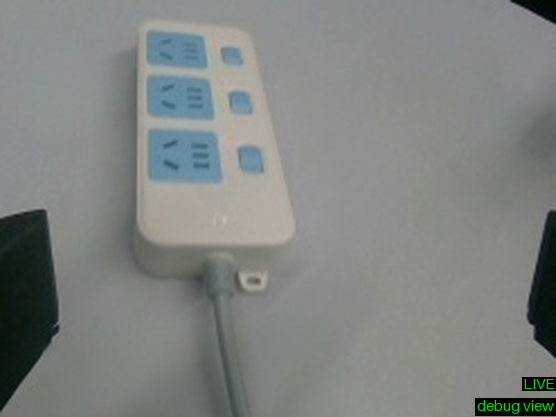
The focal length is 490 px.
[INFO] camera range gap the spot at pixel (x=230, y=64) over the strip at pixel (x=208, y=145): 43 mm
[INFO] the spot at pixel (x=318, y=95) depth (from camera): 336 mm
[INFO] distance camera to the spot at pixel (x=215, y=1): 374 mm
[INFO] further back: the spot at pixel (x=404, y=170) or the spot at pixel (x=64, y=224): The spot at pixel (x=404, y=170)
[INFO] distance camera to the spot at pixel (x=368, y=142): 318 mm
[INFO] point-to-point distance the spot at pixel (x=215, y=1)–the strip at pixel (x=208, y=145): 187 mm
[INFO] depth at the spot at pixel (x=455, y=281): 268 mm
